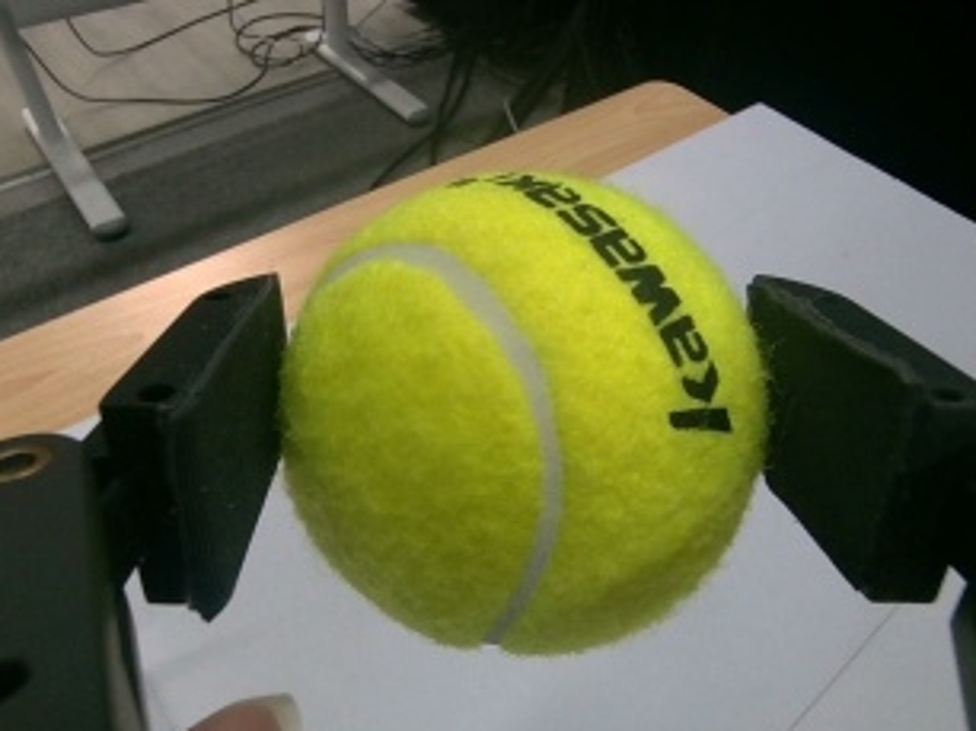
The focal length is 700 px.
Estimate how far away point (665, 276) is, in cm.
6.9
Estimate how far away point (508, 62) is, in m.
2.026
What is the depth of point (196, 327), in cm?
8.7
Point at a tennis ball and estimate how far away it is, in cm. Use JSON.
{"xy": [521, 375], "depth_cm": 6.3}
